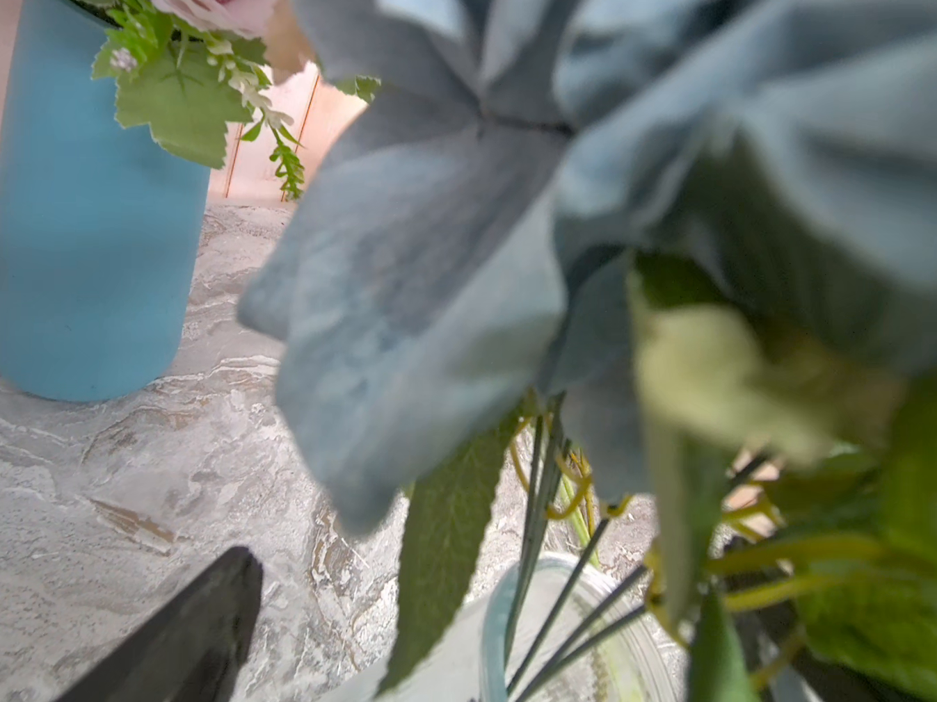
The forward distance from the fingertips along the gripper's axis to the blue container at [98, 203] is 15.9 cm.
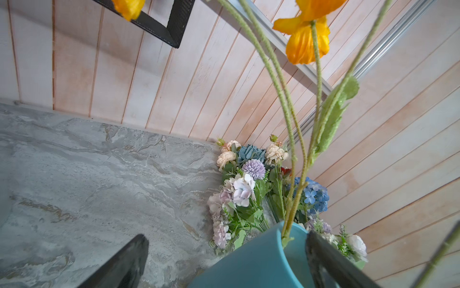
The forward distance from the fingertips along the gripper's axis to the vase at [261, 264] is 2.6 cm.
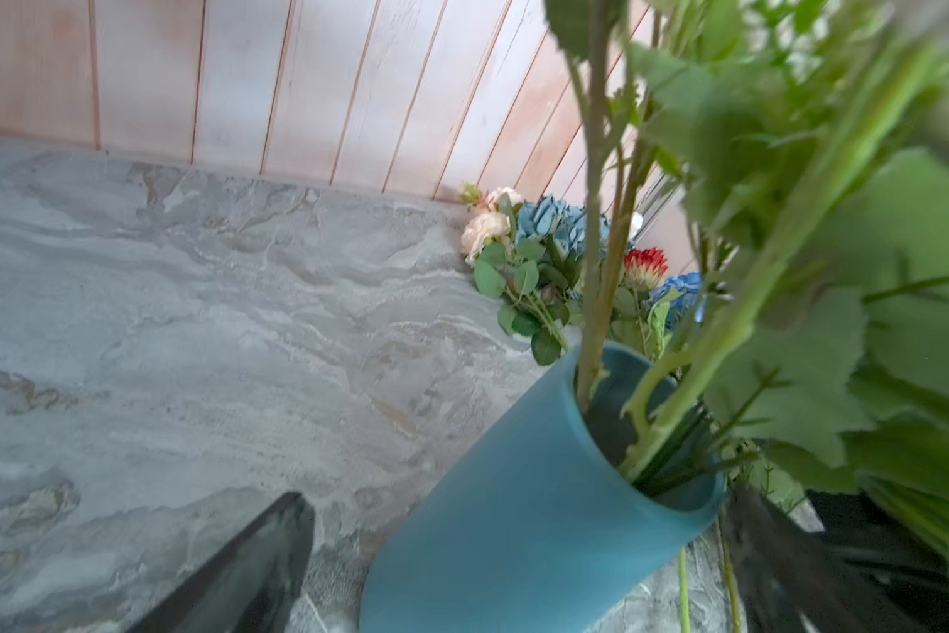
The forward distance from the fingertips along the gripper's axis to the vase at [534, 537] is 3.1 cm.
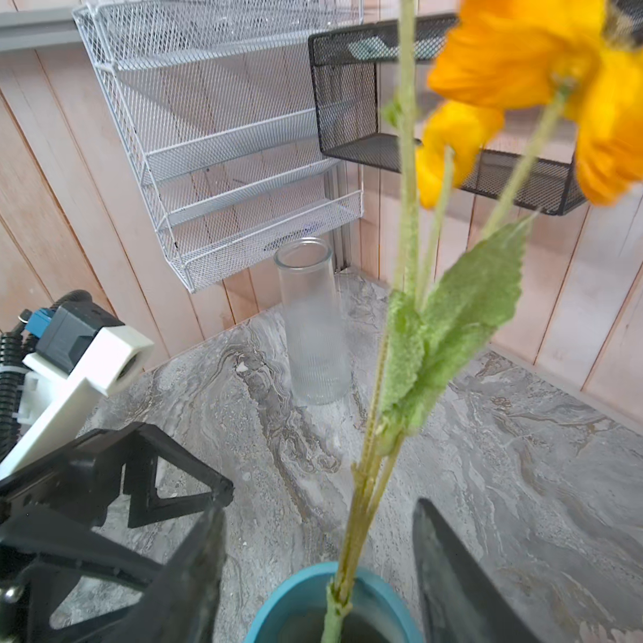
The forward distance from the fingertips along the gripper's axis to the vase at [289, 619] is 2.2 cm.
